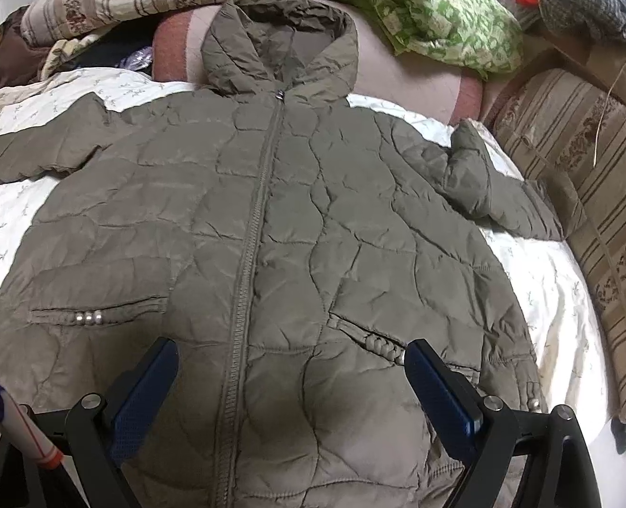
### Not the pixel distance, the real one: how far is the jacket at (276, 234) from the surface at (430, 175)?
22.7 cm.

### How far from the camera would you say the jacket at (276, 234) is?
25.5 cm.

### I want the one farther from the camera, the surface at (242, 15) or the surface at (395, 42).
The surface at (395, 42).

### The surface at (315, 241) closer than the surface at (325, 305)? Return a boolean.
False

